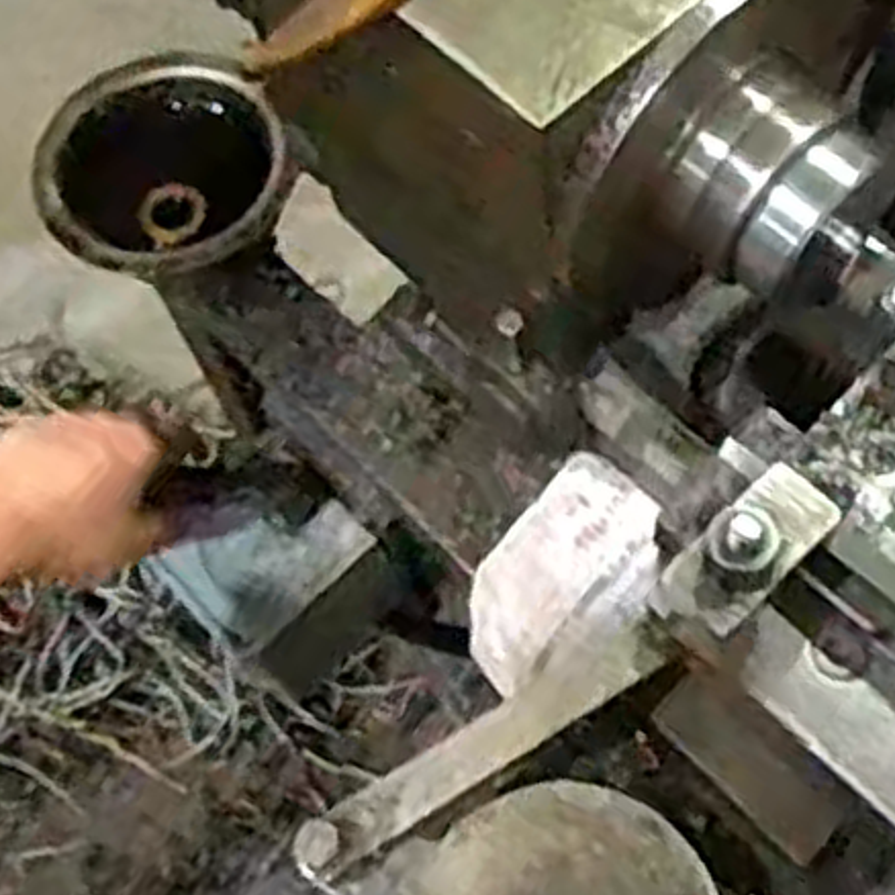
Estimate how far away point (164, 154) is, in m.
0.707
